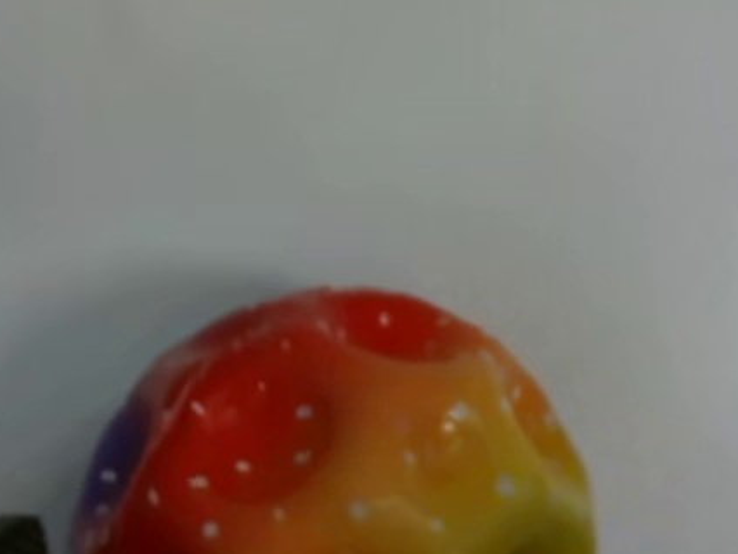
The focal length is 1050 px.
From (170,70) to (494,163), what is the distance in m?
0.052

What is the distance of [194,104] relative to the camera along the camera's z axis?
0.160 metres

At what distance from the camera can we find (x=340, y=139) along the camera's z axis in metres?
0.164

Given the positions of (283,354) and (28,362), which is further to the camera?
(28,362)

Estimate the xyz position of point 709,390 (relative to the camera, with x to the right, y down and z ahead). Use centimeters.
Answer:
(5.5, 1.8, 16.6)

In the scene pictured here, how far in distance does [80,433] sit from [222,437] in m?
0.054

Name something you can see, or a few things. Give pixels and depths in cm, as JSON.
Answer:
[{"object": "apple", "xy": [340, 502], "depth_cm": 10.0}]

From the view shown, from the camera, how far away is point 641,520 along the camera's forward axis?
0.535 ft

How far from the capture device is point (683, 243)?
16.9 cm

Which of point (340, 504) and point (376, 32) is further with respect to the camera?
point (376, 32)

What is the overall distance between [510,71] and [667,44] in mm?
27

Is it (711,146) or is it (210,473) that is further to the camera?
(711,146)

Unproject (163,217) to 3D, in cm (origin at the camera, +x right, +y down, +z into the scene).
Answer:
(-3.0, -0.9, 15.8)

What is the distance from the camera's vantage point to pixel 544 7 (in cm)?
17.0

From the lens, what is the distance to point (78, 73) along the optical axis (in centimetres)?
15.7

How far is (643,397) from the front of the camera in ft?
0.544

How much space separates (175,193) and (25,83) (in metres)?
0.026

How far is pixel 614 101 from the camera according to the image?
170 millimetres
